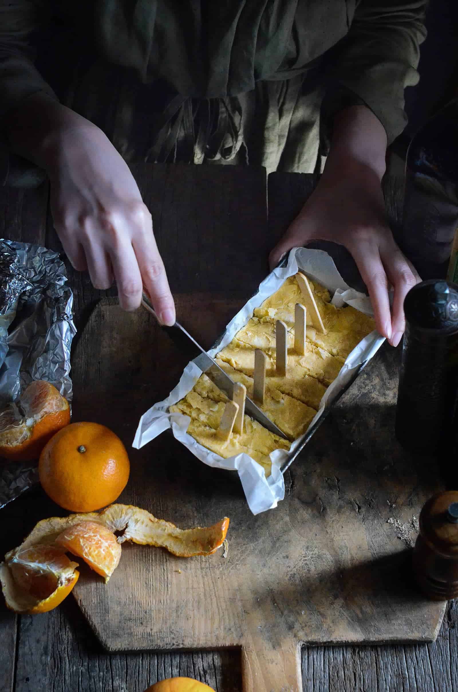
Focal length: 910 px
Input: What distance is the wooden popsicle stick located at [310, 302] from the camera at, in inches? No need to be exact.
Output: It's about 31 in away.
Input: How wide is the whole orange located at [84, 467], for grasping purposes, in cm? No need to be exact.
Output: Around 7 cm, I'd say.
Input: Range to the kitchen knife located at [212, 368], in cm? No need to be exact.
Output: The camera is 75 cm from the kitchen knife located at [212, 368].
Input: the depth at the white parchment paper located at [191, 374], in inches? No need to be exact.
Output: That's 30 in.
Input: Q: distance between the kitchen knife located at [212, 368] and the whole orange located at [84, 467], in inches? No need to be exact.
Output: It comes to 5 in.
